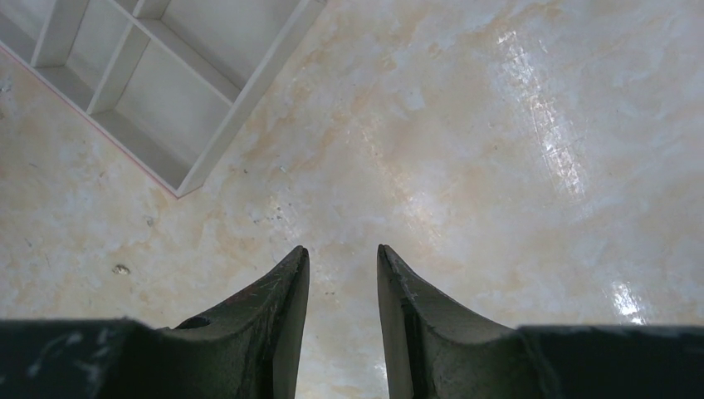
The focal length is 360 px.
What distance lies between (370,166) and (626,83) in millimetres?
154

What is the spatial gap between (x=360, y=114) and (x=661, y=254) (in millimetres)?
212

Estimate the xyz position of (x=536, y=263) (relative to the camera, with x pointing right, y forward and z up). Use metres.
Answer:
(0.127, 0.246, -0.042)

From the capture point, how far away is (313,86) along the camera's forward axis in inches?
9.29

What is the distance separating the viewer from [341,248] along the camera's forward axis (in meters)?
0.276

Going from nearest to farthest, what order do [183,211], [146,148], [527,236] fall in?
[527,236] < [146,148] < [183,211]

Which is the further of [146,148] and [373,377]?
[373,377]

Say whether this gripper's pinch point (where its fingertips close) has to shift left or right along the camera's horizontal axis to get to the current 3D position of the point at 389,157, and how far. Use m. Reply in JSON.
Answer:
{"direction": "right", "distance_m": 0.029}

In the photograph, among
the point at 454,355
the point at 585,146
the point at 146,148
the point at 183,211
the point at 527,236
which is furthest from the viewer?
the point at 183,211

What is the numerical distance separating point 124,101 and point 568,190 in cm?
32.0

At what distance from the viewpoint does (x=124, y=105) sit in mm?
271

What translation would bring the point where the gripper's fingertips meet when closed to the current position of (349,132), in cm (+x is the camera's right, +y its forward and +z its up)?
(0.2, 9.3, 6.7)

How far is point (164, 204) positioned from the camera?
11.75 inches

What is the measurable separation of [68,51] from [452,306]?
0.323m

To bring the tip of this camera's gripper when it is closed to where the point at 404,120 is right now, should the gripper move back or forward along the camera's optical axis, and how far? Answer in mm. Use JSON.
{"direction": "forward", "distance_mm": 82}

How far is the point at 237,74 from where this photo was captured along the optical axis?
0.244 metres

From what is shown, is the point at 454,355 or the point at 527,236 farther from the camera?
the point at 527,236

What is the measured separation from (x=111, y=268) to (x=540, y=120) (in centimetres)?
38.3

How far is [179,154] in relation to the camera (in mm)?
277

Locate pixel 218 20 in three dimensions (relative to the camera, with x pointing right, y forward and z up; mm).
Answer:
(-88, 234, 119)

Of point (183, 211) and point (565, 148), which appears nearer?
point (565, 148)

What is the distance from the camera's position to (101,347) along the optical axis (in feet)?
0.104

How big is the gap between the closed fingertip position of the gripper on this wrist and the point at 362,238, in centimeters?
12.1

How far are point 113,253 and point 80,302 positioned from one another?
0.088m

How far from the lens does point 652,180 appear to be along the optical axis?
21.2cm

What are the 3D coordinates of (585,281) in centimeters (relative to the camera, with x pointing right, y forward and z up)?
(16.0, 24.3, -5.4)

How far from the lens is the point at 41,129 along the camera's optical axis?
299 mm
